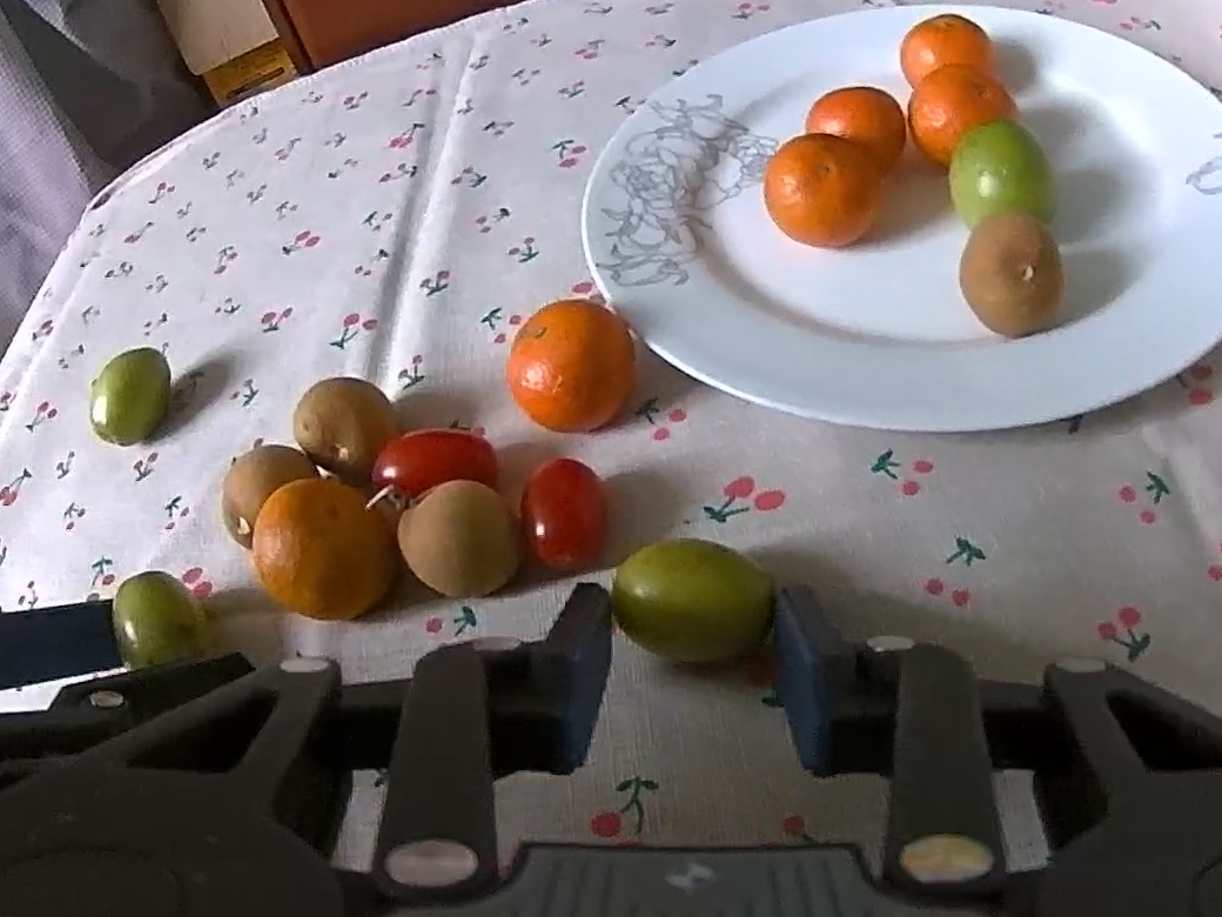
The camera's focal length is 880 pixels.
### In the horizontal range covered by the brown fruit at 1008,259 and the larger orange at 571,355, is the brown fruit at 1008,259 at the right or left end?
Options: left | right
right

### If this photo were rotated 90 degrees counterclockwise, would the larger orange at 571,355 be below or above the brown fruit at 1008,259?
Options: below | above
below

